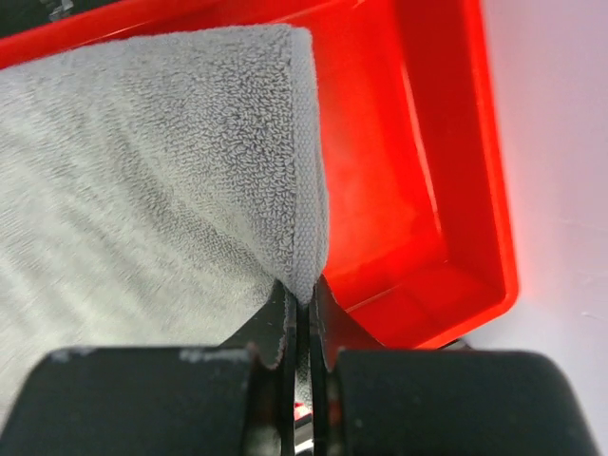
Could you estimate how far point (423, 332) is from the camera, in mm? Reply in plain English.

Point (423, 332) appears at a camera distance of 308 millimeters.

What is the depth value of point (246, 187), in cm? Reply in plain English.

Seen from the camera, point (246, 187) lies at a depth of 13.5 centimeters.

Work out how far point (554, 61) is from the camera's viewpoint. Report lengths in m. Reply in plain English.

Point (554, 61) appears at a camera distance of 0.208 meters.

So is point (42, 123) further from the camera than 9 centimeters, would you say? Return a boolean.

True

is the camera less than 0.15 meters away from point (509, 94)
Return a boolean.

False

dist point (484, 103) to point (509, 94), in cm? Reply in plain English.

The segment joining point (484, 103) and point (509, 94) has a length of 1.6 centimeters.

